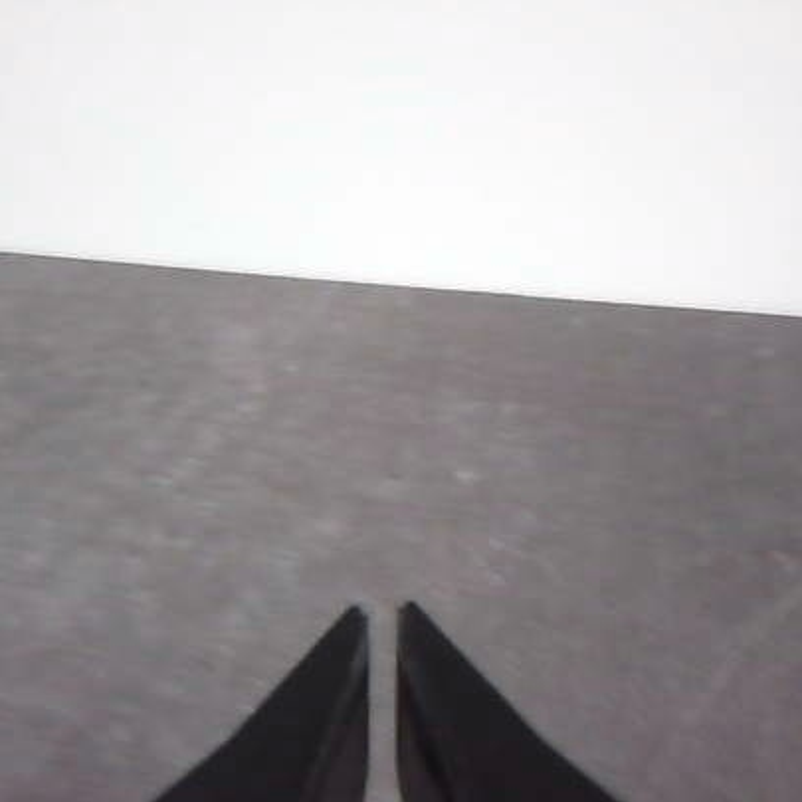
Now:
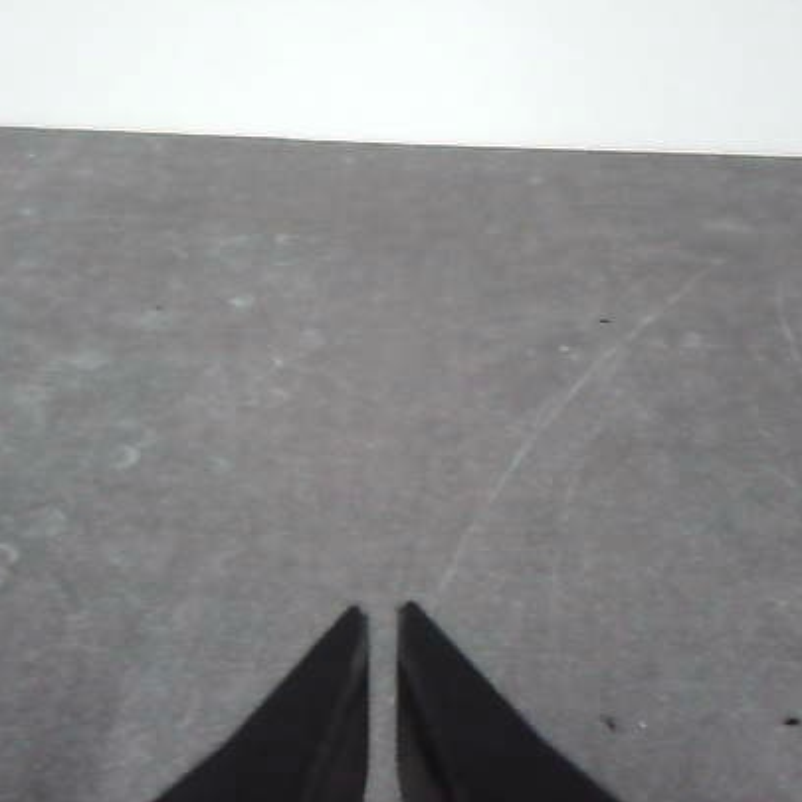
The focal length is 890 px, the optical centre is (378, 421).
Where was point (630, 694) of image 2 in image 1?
out of view
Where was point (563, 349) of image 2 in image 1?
[777, 557]
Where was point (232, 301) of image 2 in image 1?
[460, 475]
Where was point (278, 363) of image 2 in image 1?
[496, 546]
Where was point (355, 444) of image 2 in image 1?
[561, 644]
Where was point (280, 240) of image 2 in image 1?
[506, 409]
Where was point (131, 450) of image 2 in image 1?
hidden
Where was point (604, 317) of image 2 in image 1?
out of view
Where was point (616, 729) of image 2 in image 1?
out of view
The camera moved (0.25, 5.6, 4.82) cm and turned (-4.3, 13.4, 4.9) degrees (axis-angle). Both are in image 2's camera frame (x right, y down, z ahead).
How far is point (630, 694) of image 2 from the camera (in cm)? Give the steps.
In image 1: out of view, so can't triangulate
Estimated depth ~ 26.4 cm
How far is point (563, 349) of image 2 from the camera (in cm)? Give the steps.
In image 1: (777, 557)
Lens distortion: small
Without the rotation = (777, 557) rotated by (4.3, -13.4, -4.9) degrees = (552, 459)
Shift in y = 459 - 349 = 110 px
Pixels from centre = 459 - 421 = 38 px
Depth = (focal length * move down - pixels from centre * move ahead) / shift = (890 * 5.6 - 38 * 4.82) / 110 = (4984 - 183.16) / 110 = 4800.84 / 110 = 43.6 cm
